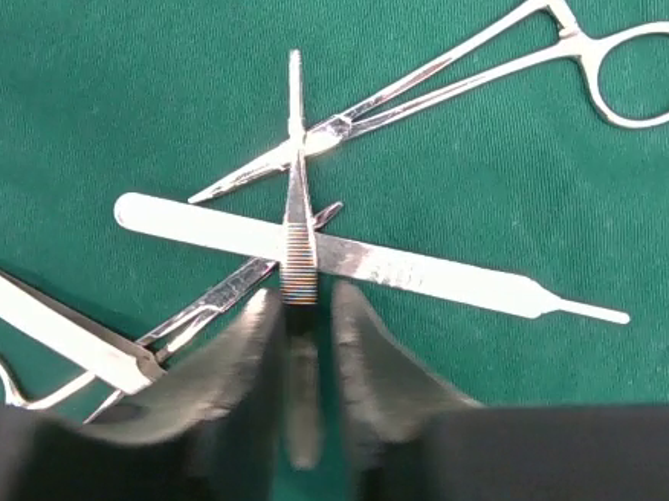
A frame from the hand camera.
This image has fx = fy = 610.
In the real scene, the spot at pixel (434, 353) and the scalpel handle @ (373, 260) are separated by 2.7 centimetres, point to point.
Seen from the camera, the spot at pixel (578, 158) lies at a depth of 14.1 centimetres.
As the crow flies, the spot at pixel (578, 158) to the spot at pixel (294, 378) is 8.4 centimetres.
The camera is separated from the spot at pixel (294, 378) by 14.3 centimetres.
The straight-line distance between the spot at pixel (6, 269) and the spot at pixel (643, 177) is 16.0 centimetres.
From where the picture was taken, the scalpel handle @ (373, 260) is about 14.6 centimetres away.
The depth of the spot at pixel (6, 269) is 15.6 centimetres.
